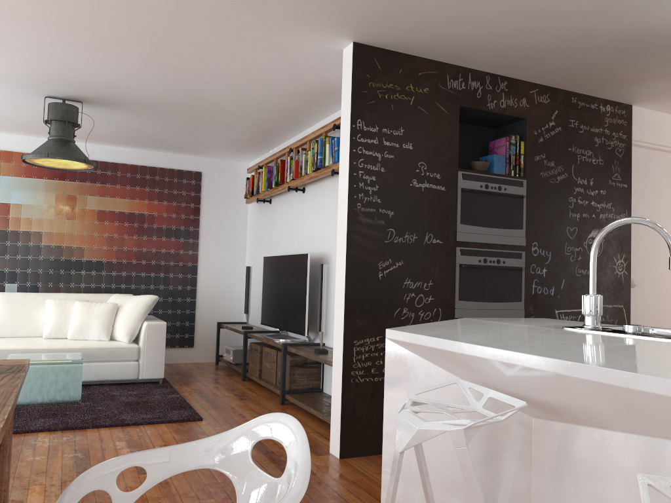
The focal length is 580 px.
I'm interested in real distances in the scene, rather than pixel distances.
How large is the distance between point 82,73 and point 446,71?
2623mm

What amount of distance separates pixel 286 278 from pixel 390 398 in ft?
10.9

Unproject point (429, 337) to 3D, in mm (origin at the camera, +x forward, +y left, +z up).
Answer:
(1943, -314, -288)

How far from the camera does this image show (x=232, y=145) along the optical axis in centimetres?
642

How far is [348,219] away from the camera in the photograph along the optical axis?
3.49 meters

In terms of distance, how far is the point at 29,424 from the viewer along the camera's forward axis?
3869mm

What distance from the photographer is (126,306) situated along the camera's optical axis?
5641 millimetres

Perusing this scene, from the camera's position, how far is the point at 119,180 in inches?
264

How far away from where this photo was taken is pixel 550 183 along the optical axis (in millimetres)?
4183

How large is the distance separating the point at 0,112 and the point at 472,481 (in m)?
5.60

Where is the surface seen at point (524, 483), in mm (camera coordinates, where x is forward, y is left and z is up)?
(1665, -542, -666)

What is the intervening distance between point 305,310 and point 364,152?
1.82 m

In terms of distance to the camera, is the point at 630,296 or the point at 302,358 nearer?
the point at 630,296

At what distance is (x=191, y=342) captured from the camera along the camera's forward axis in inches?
276

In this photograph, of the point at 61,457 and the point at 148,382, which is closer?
the point at 61,457

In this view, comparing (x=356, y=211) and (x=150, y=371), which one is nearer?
(x=356, y=211)

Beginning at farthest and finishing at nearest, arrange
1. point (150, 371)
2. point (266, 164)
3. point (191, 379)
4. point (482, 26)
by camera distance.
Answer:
point (266, 164) → point (191, 379) → point (150, 371) → point (482, 26)

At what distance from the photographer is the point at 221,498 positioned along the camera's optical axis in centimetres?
275

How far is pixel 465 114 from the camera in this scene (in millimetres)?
4068

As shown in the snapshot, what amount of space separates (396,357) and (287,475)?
926 mm

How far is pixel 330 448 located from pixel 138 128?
3.87 meters

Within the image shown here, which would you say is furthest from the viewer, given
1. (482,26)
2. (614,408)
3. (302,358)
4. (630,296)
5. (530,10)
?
(302,358)

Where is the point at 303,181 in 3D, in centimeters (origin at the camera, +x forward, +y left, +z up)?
(524, 29, 64)
